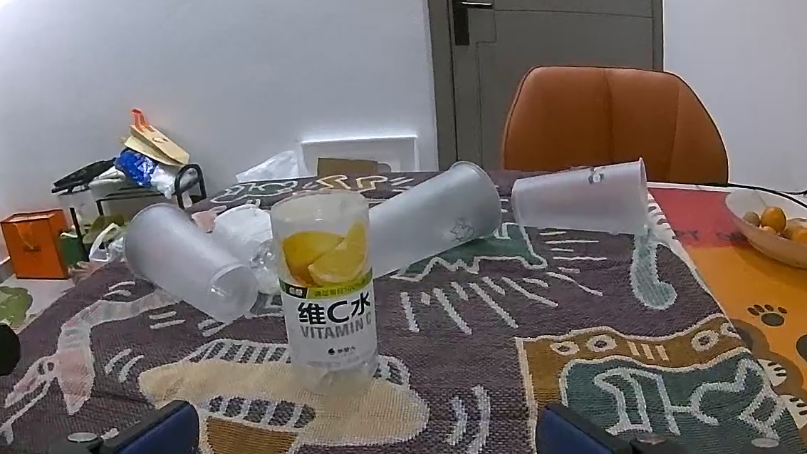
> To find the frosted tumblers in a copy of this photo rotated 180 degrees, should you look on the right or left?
right
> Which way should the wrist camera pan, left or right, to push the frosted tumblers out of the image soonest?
right
